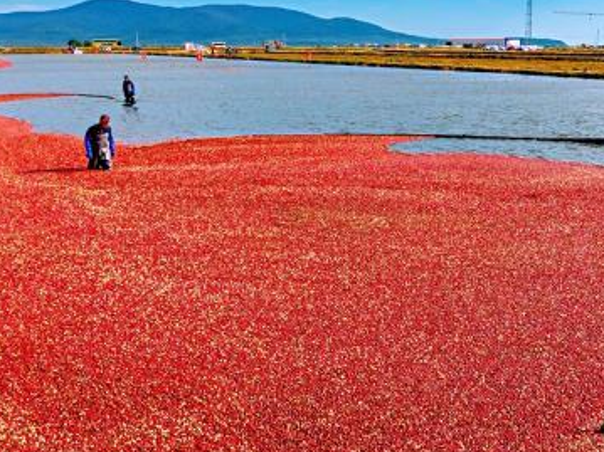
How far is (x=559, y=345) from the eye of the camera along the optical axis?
11.3 metres

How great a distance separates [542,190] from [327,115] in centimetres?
3218

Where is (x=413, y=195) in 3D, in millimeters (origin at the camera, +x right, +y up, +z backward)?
(3904, 1065, -23052)

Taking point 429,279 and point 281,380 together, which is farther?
point 429,279

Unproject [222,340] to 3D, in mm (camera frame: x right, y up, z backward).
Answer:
(-1345, -1969, -11684)

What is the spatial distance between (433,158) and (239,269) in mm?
18753

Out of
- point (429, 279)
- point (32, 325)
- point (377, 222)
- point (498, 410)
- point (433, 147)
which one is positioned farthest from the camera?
point (433, 147)

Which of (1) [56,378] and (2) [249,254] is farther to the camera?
(2) [249,254]

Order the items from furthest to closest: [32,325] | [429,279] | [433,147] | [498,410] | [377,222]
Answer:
1. [433,147]
2. [377,222]
3. [429,279]
4. [32,325]
5. [498,410]

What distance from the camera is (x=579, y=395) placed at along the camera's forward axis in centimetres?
970

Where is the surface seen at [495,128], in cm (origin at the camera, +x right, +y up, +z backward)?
(1359, 686, -4554)

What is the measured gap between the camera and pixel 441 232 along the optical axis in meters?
18.4

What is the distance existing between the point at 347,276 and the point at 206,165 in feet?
52.7

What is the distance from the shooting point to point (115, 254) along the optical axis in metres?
16.2

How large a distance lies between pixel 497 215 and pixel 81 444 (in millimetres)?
14794

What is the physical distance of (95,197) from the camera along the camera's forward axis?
73.7 feet

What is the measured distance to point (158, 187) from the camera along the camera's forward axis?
24.5m

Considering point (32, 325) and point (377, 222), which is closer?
point (32, 325)

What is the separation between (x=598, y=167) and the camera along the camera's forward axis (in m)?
29.9

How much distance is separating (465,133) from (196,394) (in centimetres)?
3612

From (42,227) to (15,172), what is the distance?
9.92 m

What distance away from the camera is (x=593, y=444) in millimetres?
8533

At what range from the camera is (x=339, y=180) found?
1007 inches
